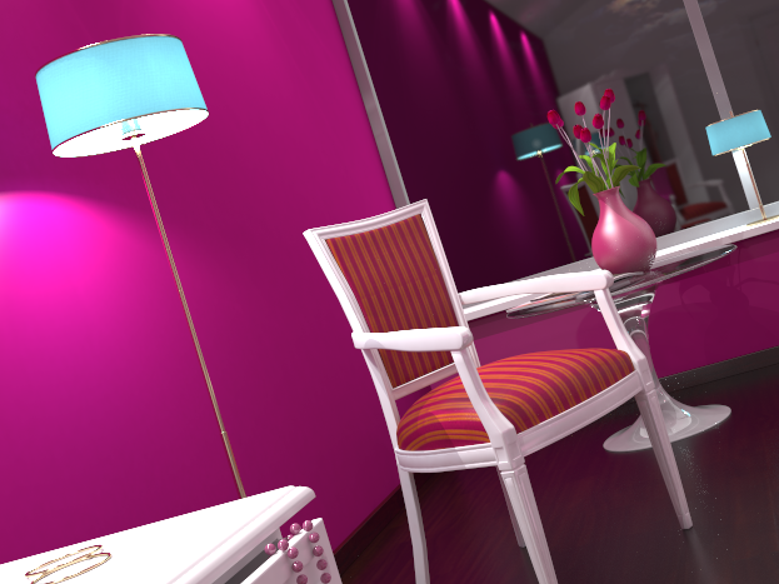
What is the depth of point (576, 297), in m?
3.442
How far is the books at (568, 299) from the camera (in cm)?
344.4
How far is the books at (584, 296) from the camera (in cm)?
346.7
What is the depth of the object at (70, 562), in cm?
106.9
